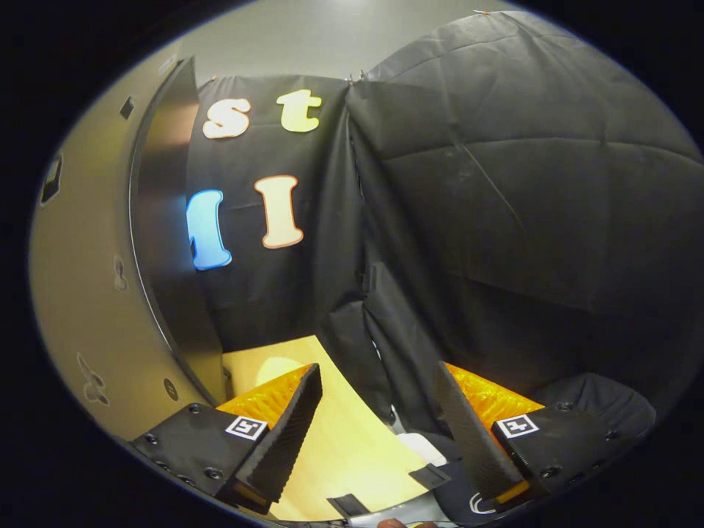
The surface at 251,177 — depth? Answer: 0.804 m.
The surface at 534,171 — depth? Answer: 0.323 m.
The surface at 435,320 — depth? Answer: 0.750 m.
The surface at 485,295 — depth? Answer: 0.538 m.
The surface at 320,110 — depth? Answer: 0.891 m.
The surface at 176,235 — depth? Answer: 0.412 m.
